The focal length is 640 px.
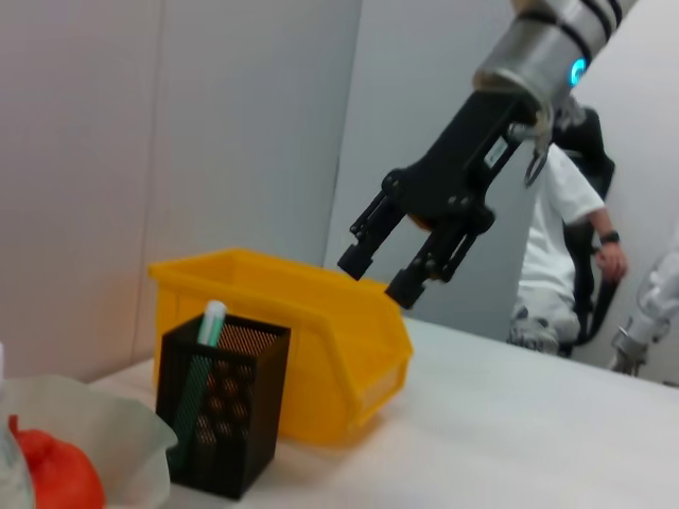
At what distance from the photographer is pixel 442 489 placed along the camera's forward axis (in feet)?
1.644

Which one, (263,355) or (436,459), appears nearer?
(263,355)

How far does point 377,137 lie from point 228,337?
0.607 meters

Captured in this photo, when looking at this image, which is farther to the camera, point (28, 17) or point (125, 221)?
point (125, 221)

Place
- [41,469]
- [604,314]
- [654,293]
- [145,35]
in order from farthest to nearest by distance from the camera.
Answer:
1. [604,314]
2. [654,293]
3. [145,35]
4. [41,469]

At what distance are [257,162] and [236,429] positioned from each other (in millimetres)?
434

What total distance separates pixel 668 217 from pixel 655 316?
665 mm

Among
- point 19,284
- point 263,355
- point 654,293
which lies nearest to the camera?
point 263,355

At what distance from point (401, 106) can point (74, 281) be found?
0.633m

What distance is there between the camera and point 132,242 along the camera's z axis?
2.034ft

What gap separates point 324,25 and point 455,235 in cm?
60.6

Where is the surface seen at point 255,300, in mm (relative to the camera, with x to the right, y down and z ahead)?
(-63, 36, 528)

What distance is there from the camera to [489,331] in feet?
3.927

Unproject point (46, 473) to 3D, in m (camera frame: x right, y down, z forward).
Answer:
(-0.157, 0.119, 0.357)

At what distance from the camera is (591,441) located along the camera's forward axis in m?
0.624

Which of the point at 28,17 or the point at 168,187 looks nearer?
the point at 28,17

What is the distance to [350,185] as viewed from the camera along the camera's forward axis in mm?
1039

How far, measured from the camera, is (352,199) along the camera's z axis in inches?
41.16

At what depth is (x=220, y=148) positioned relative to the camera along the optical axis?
72.4 cm

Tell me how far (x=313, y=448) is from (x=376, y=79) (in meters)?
0.656

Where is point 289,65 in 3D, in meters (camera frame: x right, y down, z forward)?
(-0.055, -0.245, 0.828)

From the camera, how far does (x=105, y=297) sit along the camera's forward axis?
1.980ft

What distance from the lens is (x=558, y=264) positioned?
2235 mm
